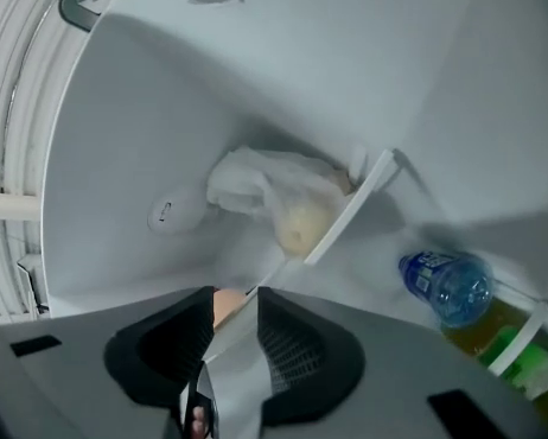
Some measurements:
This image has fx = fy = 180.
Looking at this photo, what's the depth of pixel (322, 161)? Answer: roughly 24.8 cm
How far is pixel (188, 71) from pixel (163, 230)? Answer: roughly 25.1 cm
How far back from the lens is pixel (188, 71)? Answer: roughly 14.4 cm
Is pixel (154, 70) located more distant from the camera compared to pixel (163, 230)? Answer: no
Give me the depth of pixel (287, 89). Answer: roughly 12.0 cm
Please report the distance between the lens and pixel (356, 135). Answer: roughly 13.3 cm
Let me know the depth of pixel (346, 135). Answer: roughly 14.5 cm
